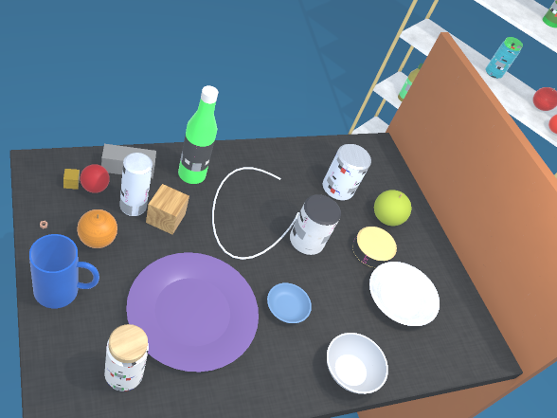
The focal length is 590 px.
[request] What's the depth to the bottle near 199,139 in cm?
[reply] Somewhere near 113.9 cm.
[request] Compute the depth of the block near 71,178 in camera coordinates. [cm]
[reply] Its depth is about 113.1 cm.
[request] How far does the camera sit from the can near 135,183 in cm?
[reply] It's 106.9 cm away.
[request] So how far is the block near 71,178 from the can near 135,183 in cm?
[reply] Somewhere around 15.7 cm.
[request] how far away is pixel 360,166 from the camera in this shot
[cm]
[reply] Depth: 124.1 cm.
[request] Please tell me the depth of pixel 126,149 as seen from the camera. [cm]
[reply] The camera is 119.5 cm from pixel 126,149.
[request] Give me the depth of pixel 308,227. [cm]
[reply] I'd estimate 114.1 cm.
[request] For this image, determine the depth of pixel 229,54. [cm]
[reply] 270.1 cm from the camera.
